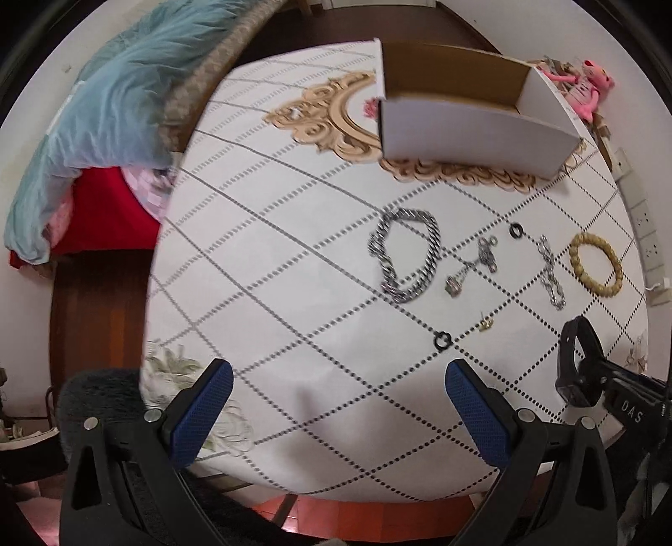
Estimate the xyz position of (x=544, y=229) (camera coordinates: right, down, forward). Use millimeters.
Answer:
(184, -50, 172)

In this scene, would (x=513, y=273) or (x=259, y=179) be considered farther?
(x=259, y=179)

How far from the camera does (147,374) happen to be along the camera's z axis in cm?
19.6

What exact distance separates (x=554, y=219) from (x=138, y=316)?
110.8 centimetres

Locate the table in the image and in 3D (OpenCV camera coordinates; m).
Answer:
[294,294], at (-0.033, 0.007, 0.194)

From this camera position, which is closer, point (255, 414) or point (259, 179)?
point (255, 414)

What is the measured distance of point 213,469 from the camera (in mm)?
177

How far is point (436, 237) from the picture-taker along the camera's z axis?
186 mm

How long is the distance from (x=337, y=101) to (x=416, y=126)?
13.0cm

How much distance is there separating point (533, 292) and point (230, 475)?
0.988 ft

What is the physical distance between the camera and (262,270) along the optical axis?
203 millimetres

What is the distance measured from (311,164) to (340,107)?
0.090 m

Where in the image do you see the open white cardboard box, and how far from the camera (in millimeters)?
(475, 126), 147 millimeters

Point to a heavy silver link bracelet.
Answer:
(405, 254)

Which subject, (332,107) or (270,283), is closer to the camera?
(270,283)

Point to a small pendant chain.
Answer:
(472, 265)

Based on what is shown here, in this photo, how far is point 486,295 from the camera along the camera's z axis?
17.1 cm

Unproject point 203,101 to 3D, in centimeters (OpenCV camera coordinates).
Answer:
(-29.6, -40.6, 40.4)

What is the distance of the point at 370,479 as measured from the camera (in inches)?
5.95

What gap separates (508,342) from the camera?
160mm

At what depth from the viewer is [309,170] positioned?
21.9 cm

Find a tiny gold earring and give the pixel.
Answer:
(486,324)
